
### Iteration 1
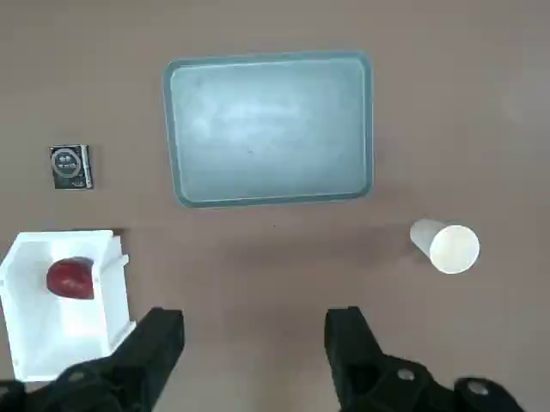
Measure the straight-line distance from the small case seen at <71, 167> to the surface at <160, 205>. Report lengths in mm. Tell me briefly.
Approximately 157 millimetres.


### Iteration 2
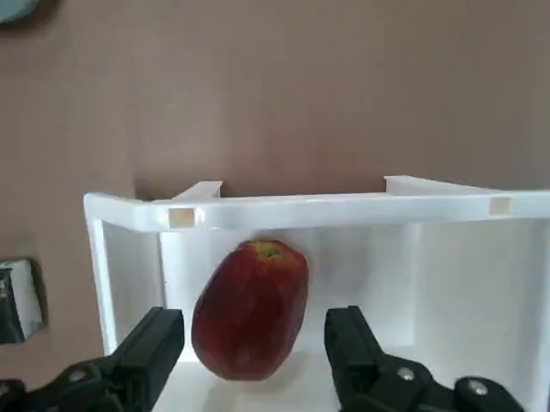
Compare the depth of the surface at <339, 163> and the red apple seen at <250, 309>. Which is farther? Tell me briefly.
The surface at <339, 163> is the more distant one.

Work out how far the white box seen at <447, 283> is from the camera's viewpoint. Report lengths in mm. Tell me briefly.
Somewhere near 226 millimetres.


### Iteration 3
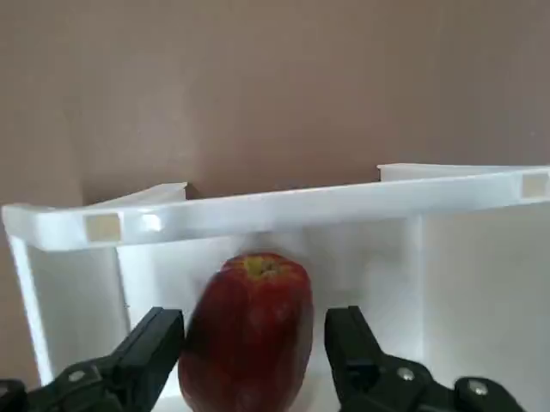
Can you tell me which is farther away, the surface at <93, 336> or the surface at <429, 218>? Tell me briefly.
The surface at <429, 218> is more distant.


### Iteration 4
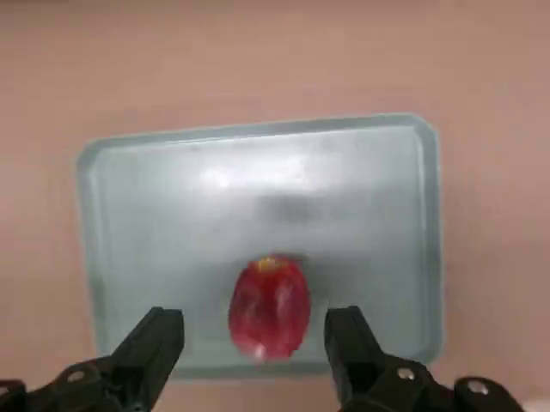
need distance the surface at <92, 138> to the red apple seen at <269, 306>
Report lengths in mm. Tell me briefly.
About 245 millimetres.

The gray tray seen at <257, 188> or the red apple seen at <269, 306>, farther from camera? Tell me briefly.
The gray tray is further away.

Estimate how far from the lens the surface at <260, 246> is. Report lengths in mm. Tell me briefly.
Roughly 334 millimetres from the viewpoint.

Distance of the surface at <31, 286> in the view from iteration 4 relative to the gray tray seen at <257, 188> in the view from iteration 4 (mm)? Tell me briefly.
Straight line: 266 millimetres.

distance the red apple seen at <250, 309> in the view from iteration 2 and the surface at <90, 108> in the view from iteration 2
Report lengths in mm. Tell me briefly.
About 172 millimetres, straight-line.

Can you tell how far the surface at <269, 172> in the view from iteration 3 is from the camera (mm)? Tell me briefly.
About 205 millimetres.

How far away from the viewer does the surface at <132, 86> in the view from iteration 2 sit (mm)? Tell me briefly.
Somewhere near 224 millimetres.

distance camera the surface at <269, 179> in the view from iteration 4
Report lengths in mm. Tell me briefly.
Approximately 327 millimetres.

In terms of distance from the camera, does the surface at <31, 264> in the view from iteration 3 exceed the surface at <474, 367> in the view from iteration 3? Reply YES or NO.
NO

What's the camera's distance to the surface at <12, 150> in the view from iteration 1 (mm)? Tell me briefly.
Roughly 570 millimetres from the viewpoint.

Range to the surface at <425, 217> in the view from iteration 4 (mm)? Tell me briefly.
Roughly 322 millimetres.

